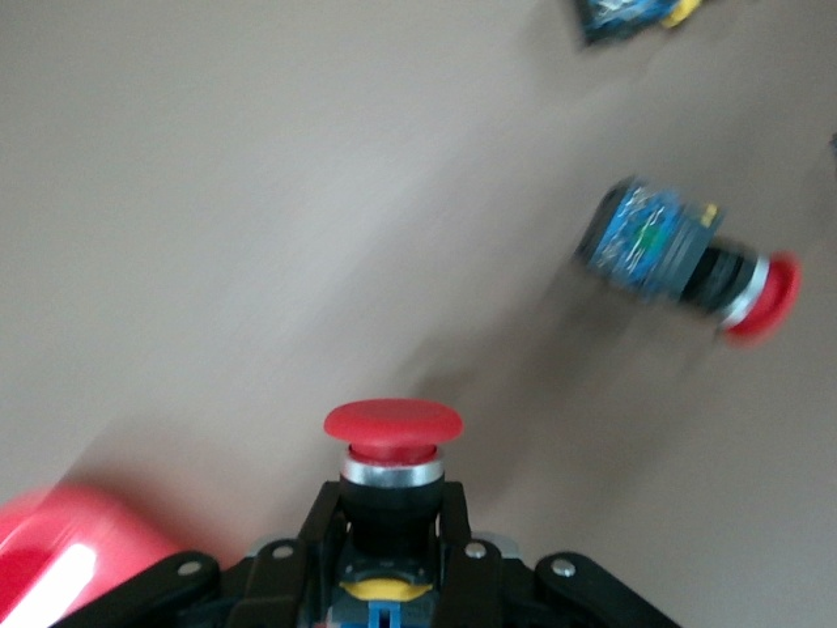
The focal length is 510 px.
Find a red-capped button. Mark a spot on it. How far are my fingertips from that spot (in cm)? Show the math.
Where the fingertips would meet: at (390, 511), depth ≈ 16.4 cm
Red-capped button: at (385, 431), depth ≈ 13.0 cm
Ahead = object depth - fingertip depth = 13.0 - 16.4 = -3.4 cm
Right of the fingertips ≈ 0.1 cm
Down from the fingertips ≈ -3.4 cm
Distance = sqrt(ahead^2 + right^2 + down^2) = sqrt((-3.4)^2 + 0.1^2 + (-3.4)^2) = 4.8 cm
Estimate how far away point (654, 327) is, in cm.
22.6
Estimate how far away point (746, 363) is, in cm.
22.9
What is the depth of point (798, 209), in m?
0.22
